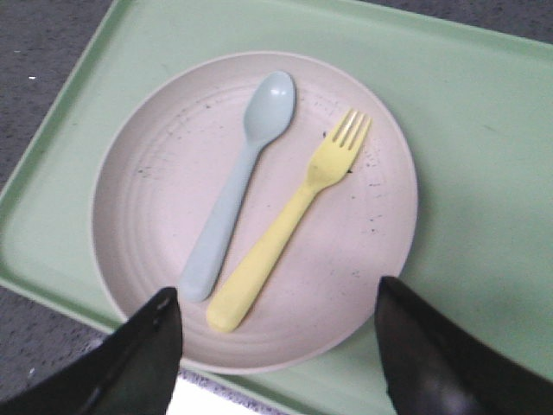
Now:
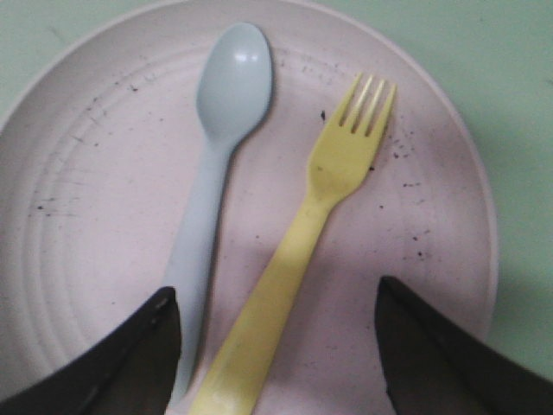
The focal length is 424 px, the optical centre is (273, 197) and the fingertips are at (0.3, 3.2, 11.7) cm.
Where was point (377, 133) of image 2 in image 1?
[356, 148]
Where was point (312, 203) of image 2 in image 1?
[305, 187]
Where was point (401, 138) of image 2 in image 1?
[372, 153]
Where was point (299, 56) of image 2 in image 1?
[314, 95]
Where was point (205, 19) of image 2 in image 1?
[257, 67]
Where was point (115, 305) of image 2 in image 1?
[174, 237]
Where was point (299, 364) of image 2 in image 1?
[282, 290]
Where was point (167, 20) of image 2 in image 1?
[234, 66]
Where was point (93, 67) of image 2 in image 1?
[185, 90]
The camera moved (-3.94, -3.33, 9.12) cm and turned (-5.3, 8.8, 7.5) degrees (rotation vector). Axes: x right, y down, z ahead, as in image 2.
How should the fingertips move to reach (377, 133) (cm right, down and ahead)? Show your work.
In image 1: (356, 148)
Lens distortion: small
With the camera's turn undone = (356, 148) rotated by (5.3, -8.8, -7.5) degrees = (281, 103)
Shift in x = 281 - 377 = -96 px
Pixels from centre = 281 - 273 = 8 px
Depth = (focal length * move right - pixels from centre * move ahead) / shift = (424 * (-3.94) - 8 * 9.12) / (-96) = (-1670.56 - 72.96) / (-96) = -1743.52 / (-96) = 18.2 cm
Right of the camera = (x - centre x) * depth / focal length = (377 - 273) * 18.2 / 424 = 4.5 cm
Down from the camera = (y - centre y) * depth / focal length = (133 - 197) * 18.2 / 424 = -2.7 cm
Offset = (right, down, depth) - fingertips = (4.5, -2.7, 18.2) - (0.3, 3.2, 11.7) = (4.2, -5.9, 6.5) cm
If I closed now, would that point be between the fingertips? no
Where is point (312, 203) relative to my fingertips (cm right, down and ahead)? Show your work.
In image 1: (305, 187)
Lens distortion: small
With the camera's turn undone = (305, 187) rotated by (5.3, -8.8, -7.5) degrees = (236, 148)
Shift in x = 236 - 312 = -76 px
Pixels from centre = 236 - 273 = -37 px
Depth = (focal length * move right - pixels from centre * move ahead) / shift = (424 * (-3.94) - (-37) * 9.12) / (-76) = (-1670.56 - (-337.44)) / (-76) = -1333.12 / (-76) = 17.5 cm
Right of the camera = (x - centre x) * depth / focal length = (312 - 273) * 17.5 / 424 = 1.6 cm
Down from the camera = (y - centre y) * depth / focal length = (203 - 197) * 17.5 / 424 = 0.2 cm
Offset = (right, down, depth) - fingertips = (1.6, 0.2, 17.5) - (0.3, 3.2, 11.7) = (1.3, -3.0, 5.8) cm
If I closed now, would that point be between the fingertips? no
